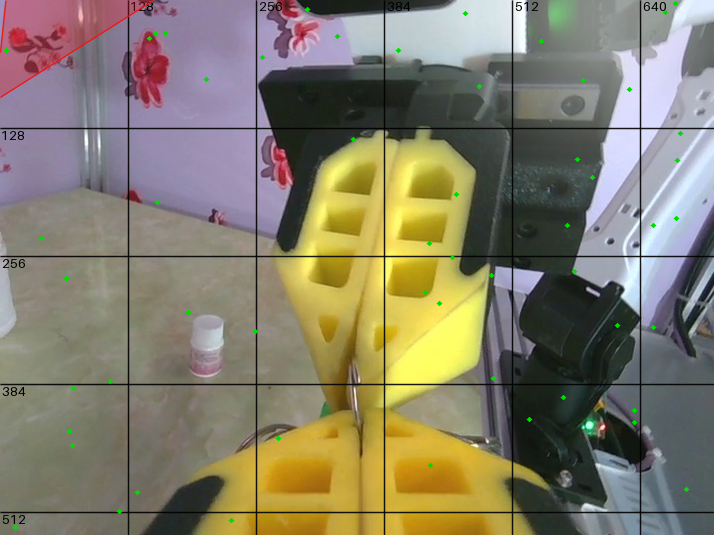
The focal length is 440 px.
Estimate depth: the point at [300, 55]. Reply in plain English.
Along the camera's viewing axis, the point at [300, 55] is 0.676 meters out.
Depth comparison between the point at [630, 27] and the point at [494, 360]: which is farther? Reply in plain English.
Between the point at [494, 360] and the point at [630, 27], the one that lies farther from the camera is the point at [494, 360].
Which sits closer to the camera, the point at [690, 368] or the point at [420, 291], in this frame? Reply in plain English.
Of the two, the point at [690, 368] and the point at [420, 291], the one nearest the camera is the point at [420, 291].
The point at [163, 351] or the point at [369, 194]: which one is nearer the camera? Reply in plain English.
Of the point at [163, 351] and the point at [369, 194], nearest the camera position is the point at [369, 194].
